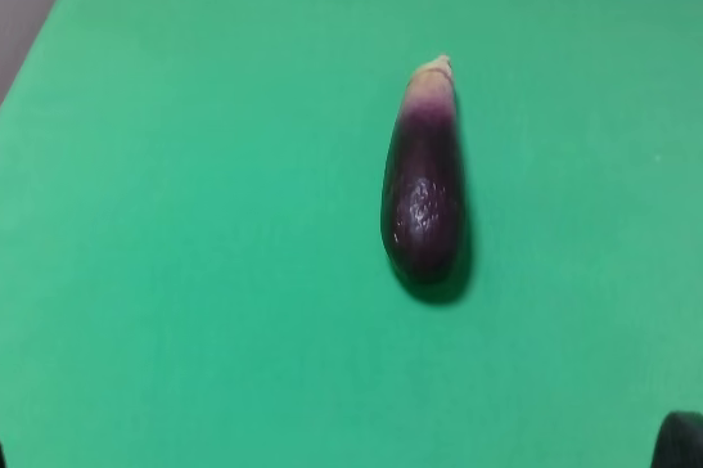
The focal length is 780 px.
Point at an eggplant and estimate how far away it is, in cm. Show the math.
Location: (424, 203)
Edge pixels: (386, 170), (462, 170)
Apparent size = 462 - 386 = 76 px
Physical size ~ 3.9 cm
Depth = focal length * physical size / apparent size = 780 * 3.9 / 76 = 40.0 cm
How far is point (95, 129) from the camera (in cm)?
47.3
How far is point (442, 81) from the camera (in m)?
0.451
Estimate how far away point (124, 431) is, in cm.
37.0
